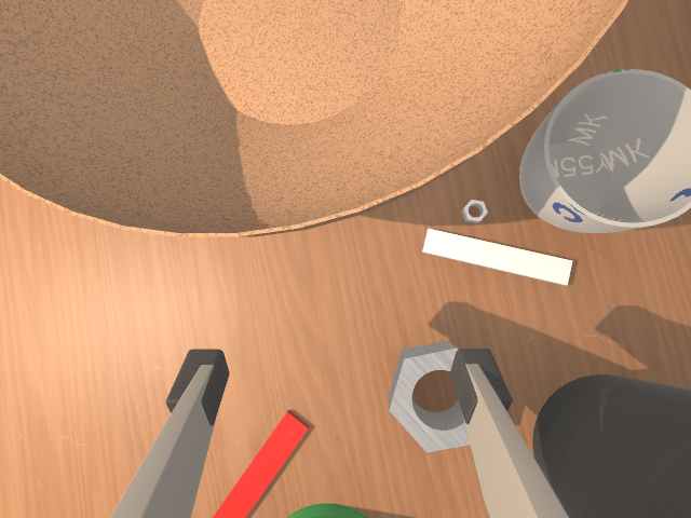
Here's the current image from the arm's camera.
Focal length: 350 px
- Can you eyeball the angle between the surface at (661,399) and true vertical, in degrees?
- ~8 deg
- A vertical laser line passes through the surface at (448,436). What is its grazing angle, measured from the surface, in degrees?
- ~89 deg
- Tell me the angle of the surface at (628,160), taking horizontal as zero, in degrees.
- ~71 deg
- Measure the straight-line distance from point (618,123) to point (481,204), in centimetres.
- ~6.2 cm
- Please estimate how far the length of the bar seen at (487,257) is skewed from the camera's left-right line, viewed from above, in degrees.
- ~14 deg
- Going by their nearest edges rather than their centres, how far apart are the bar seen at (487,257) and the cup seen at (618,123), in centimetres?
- ~1.3 cm
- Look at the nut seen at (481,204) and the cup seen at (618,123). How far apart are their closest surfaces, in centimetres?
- ~1.6 cm
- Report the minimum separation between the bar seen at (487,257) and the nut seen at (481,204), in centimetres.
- ~0.8 cm
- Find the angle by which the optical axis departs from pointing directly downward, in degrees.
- ~7 deg
